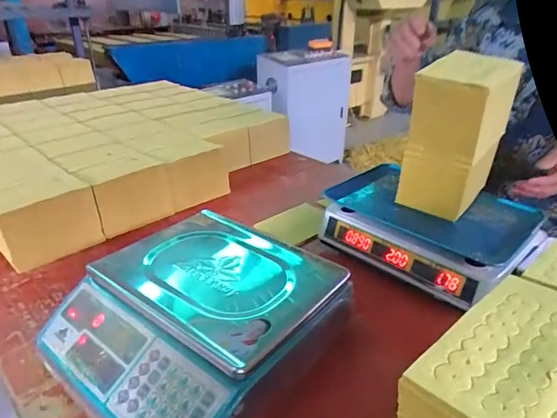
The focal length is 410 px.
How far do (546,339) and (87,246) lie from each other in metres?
0.741

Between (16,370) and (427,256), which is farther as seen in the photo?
(427,256)

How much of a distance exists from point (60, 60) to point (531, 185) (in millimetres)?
2316

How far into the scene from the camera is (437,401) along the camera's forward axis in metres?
0.253

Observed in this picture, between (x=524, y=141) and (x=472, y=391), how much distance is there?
0.850 meters

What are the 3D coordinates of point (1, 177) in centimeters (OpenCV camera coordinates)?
(-58.2, -6.7, 86.7)

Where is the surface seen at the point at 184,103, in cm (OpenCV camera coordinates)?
(-32.0, -36.1, 140.5)

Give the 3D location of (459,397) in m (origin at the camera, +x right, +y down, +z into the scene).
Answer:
(0.110, 0.114, 0.250)

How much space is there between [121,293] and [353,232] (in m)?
0.414

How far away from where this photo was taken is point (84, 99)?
1329mm

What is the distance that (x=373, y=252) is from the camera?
730mm

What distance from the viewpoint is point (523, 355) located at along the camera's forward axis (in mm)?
278

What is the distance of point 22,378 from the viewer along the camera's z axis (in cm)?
53.2

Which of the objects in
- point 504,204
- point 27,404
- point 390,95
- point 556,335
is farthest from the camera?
point 390,95

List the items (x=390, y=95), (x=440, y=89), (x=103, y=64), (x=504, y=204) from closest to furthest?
1. (x=440, y=89)
2. (x=504, y=204)
3. (x=390, y=95)
4. (x=103, y=64)

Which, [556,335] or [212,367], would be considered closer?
[556,335]

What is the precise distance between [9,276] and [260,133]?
2.416 feet

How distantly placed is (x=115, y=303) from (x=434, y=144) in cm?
55.6

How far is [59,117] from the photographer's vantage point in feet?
3.735

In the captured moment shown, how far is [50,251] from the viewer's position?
29.66 inches

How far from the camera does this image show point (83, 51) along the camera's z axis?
2135 mm

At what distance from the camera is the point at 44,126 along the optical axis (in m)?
1.069

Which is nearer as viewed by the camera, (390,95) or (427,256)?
(427,256)
